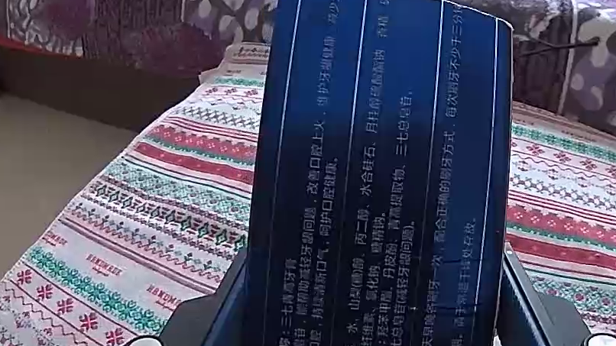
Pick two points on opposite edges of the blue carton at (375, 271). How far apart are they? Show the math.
Actual span ≈ 5.6 cm
Edges: (247, 258), (499, 284)
Apparent span = √((499 − 247)² + (284 − 258)²) = 253 px
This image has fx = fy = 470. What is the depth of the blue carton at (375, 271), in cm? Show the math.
Depth = focal length × actual span ÷ apparent span = 470 × 5.6 ÷ 253 = 10.4 cm
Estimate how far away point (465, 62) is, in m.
0.106
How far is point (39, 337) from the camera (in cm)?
26.5
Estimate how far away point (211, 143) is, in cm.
44.8
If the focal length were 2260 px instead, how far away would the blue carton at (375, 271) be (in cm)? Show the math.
Depth = focal length × actual span ÷ apparent span = 2260 × 5.6 ÷ 253 = 50.0 cm
